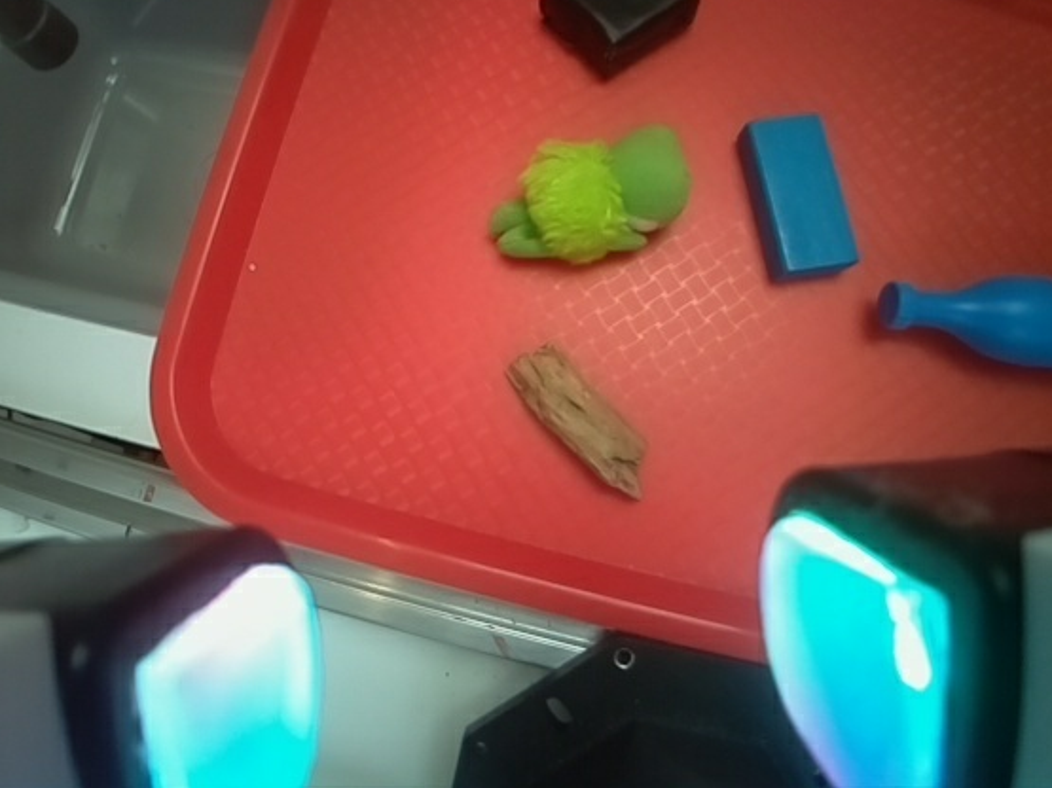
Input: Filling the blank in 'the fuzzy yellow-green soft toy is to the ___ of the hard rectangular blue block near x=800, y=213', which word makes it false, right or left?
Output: Right
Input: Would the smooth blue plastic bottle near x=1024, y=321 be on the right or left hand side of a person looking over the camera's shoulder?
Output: Right
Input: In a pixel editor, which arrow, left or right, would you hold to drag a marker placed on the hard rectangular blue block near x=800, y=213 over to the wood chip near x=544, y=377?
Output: Left
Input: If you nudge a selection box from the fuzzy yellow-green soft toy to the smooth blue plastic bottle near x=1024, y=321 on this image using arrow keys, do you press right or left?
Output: Right
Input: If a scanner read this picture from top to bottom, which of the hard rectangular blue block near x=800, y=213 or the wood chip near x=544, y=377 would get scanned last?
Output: The wood chip
